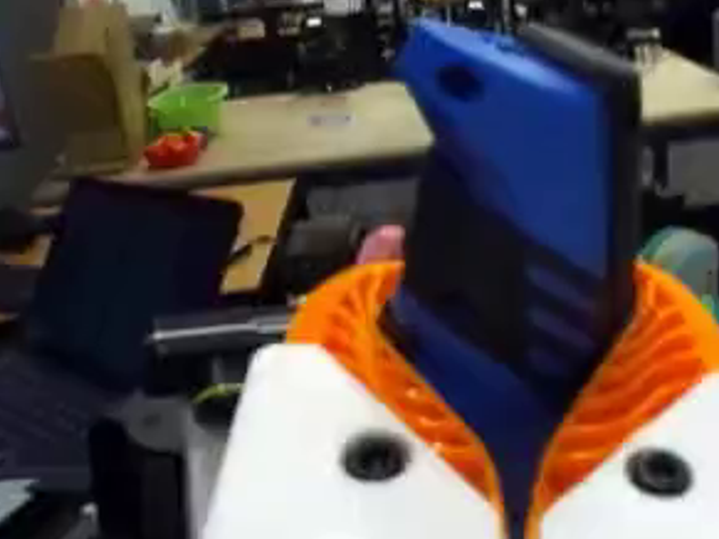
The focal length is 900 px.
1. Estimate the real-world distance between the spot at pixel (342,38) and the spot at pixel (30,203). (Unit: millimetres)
1173 millimetres.
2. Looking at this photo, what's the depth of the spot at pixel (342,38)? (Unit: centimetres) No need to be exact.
297 centimetres.
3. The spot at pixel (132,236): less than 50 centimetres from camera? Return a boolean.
False
